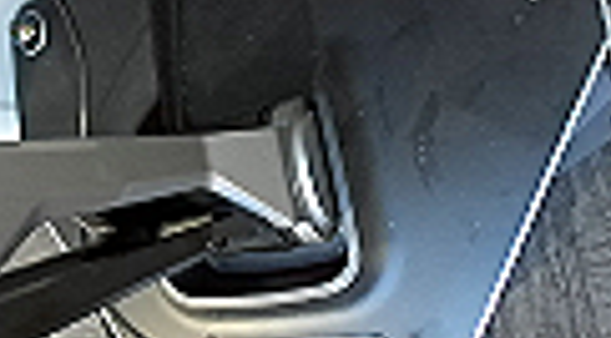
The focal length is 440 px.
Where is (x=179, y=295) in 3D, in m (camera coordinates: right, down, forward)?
(-0.131, 0.131, 0.453)

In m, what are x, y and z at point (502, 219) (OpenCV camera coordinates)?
(0.168, 0.043, 0.377)

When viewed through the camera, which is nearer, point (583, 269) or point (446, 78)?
point (446, 78)

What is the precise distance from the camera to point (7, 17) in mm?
671

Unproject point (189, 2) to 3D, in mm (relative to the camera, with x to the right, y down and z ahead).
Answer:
(-143, -205, 544)

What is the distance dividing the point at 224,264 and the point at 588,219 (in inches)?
20.52

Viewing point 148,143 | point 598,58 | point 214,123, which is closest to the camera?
point 148,143

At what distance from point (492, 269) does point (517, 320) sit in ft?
1.229

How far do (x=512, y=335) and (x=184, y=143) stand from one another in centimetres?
64.0

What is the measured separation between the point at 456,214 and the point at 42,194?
1.062ft

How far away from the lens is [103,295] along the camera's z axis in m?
0.196

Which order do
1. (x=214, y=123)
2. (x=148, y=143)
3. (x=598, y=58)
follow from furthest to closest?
(x=214, y=123) > (x=598, y=58) > (x=148, y=143)

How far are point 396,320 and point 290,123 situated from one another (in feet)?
0.679

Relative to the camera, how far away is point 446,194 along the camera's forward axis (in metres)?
0.393

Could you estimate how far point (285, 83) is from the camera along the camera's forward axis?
0.480 m

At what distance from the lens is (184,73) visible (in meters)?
0.530

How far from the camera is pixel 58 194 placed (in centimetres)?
17.6

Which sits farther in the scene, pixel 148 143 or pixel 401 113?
pixel 401 113

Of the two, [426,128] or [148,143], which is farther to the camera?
[426,128]

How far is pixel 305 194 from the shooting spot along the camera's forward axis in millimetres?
350

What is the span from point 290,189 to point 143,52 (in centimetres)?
29.4

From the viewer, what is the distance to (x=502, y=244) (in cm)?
37.6

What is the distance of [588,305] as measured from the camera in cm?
64.4
